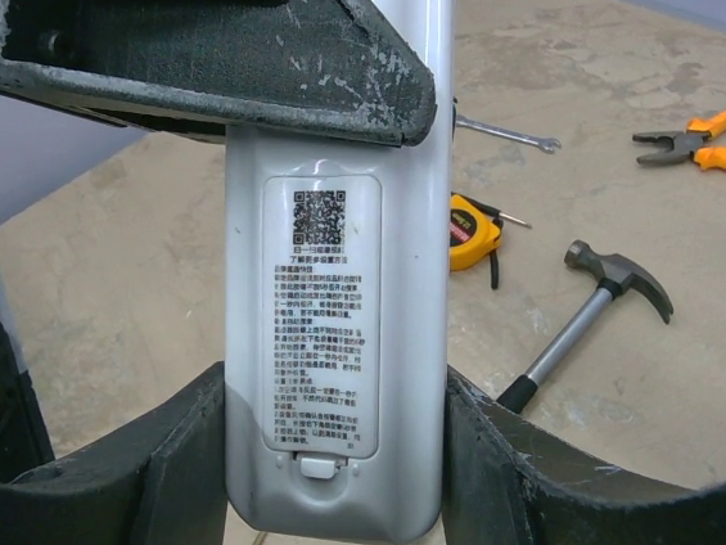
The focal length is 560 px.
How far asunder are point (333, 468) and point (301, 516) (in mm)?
13

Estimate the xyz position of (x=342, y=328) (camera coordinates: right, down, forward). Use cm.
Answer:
(-0.4, 1.1, 10.9)

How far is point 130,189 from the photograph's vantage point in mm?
600

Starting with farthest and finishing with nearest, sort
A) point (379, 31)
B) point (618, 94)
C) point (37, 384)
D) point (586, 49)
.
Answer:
point (586, 49) > point (618, 94) > point (37, 384) > point (379, 31)

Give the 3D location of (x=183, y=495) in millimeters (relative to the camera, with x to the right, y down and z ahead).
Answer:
(-30, 37, 90)

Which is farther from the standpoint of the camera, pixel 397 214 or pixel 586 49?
pixel 586 49

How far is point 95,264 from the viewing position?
539 millimetres

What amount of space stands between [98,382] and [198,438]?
0.404 meters

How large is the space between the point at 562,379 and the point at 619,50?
1.205 ft

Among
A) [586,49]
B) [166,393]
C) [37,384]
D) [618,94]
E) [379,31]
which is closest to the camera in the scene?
[379,31]

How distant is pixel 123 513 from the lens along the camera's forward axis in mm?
65

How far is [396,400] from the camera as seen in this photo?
0.358 feet

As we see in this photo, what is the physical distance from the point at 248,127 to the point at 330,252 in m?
0.030

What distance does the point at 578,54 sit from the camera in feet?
1.870

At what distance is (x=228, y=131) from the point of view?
113 mm

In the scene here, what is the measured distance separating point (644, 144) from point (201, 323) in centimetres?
40.2

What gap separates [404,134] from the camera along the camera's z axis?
0.101m

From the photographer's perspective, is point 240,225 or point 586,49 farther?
point 586,49

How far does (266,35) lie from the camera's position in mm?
102

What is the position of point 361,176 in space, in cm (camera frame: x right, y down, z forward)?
(0.0, -1.8, 10.7)

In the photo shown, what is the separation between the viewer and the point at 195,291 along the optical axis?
48.7 cm

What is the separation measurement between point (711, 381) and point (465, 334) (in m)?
0.154
